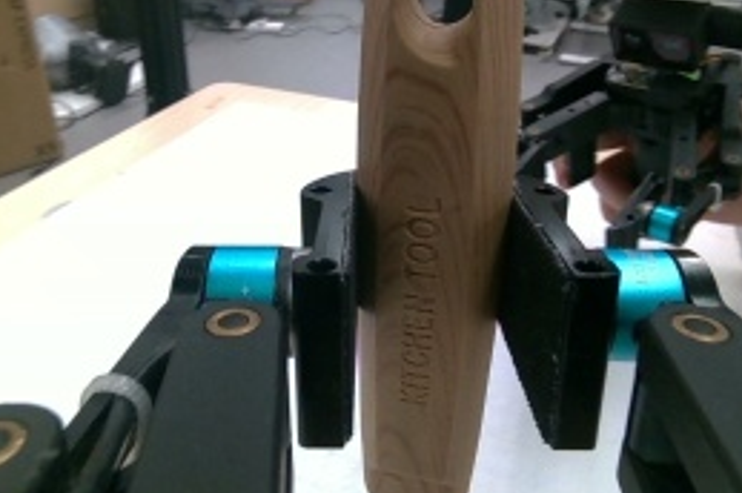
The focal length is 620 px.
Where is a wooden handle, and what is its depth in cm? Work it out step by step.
Location: (439, 70)
Edge pixels: (358, 182), (510, 190)
Span in the image = √((510 - 358)² + (190 - 182)²) = 152 px
Real span ≈ 2.3 cm
Distance from the camera = focal length · real span / span in the image = 620 · 2.3 / 152 = 9.4 cm
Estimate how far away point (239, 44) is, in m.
3.172
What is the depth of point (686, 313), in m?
0.073
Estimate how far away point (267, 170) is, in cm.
56.3
